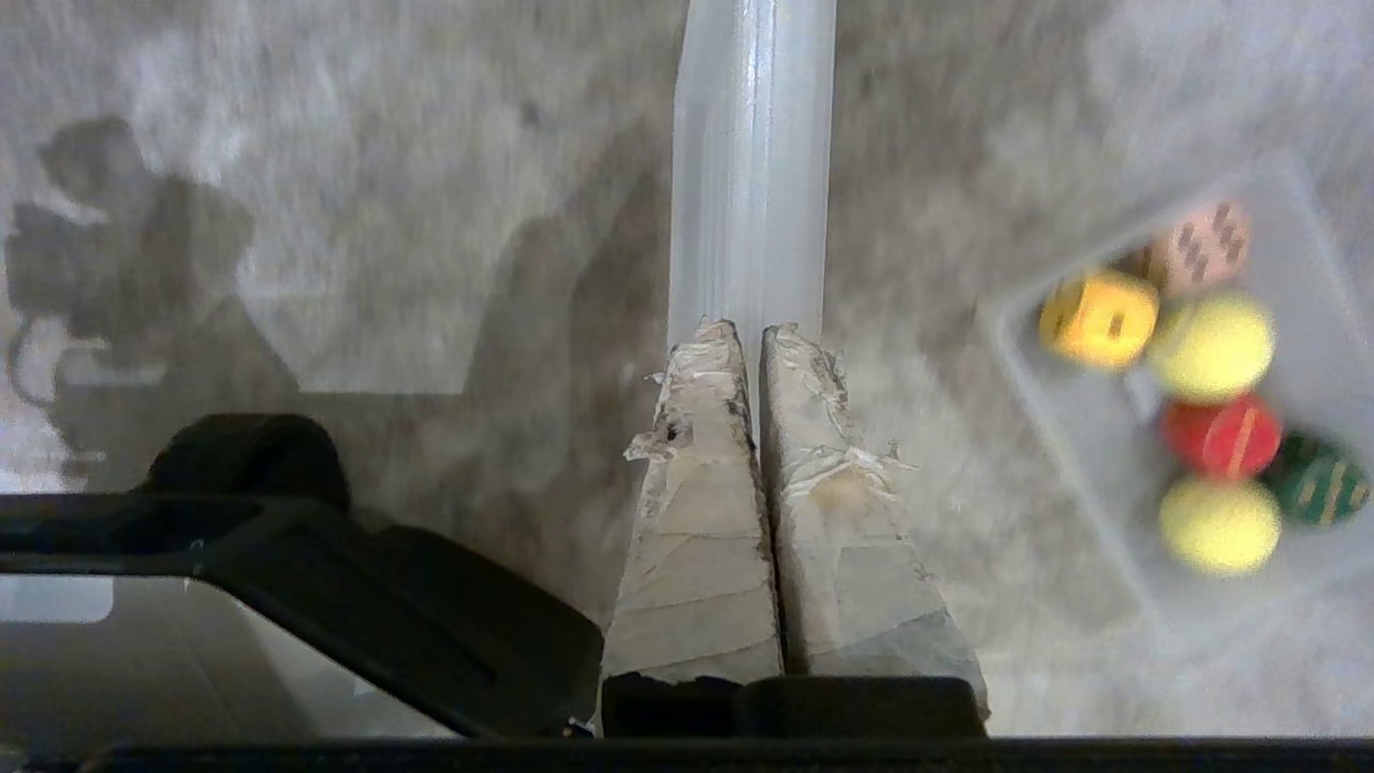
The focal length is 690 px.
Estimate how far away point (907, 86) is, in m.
0.435
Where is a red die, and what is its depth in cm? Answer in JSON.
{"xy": [1223, 437], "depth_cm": 44.2}
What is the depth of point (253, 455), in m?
0.458
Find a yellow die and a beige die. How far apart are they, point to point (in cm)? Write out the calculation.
Yellow die: at (1098, 317), depth ≈ 41.4 cm
Beige die: at (1201, 246), depth ≈ 40.1 cm
Offset in the image plane ≈ 6.8 cm
Depth offset = 41.4 − 40.1 = 1.3 cm
Total distance = √(offset in the image plane² + depth offset²) = √(6.8² + 1.3²) = 6.9 cm
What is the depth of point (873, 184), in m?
0.450
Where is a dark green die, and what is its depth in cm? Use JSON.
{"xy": [1319, 486], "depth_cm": 44.5}
